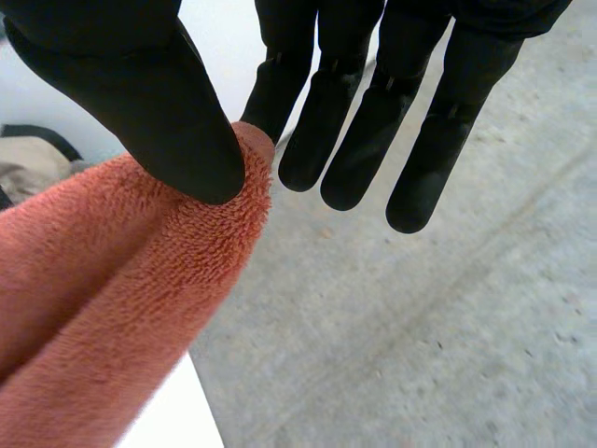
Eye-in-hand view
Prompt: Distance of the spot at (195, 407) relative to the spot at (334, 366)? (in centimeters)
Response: 27.9cm.

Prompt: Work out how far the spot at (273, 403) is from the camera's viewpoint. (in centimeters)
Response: 68.6cm.

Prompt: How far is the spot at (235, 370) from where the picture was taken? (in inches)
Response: 29.7in.

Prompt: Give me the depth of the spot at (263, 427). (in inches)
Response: 26.5in.

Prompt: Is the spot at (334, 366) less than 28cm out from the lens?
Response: No.

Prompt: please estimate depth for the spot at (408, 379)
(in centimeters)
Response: 60.7cm.

